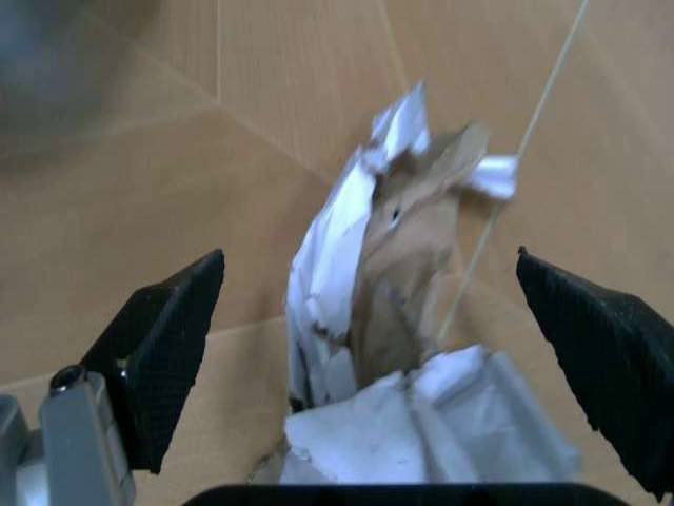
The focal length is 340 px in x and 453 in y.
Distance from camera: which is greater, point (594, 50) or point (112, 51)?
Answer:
Point (112, 51).
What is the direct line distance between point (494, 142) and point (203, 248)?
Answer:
0.198 meters.
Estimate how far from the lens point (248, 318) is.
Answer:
0.195 meters.
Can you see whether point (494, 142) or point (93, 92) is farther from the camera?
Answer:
Point (93, 92).
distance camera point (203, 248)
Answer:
0.215 meters.
